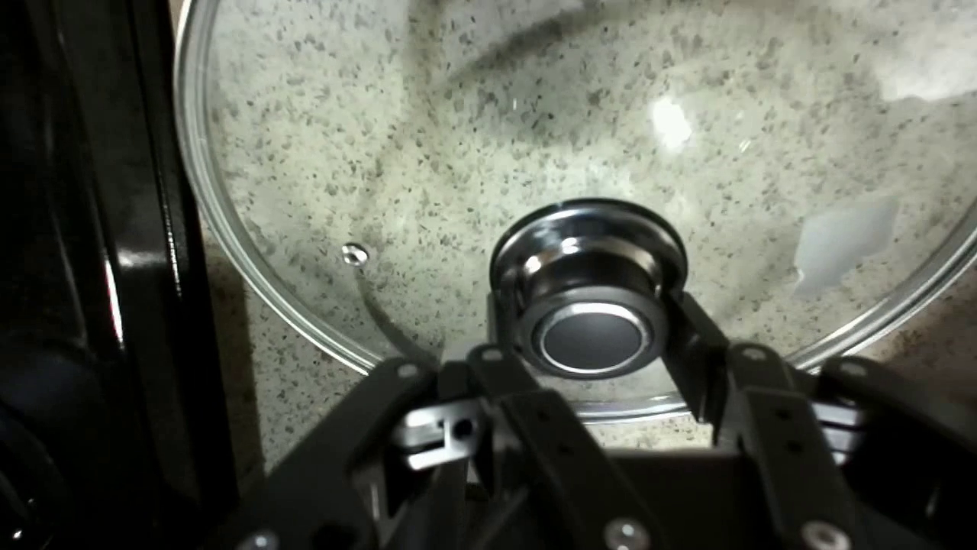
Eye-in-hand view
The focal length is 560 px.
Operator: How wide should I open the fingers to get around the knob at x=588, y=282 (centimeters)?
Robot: 5cm
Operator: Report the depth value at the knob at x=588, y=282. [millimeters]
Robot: 151mm
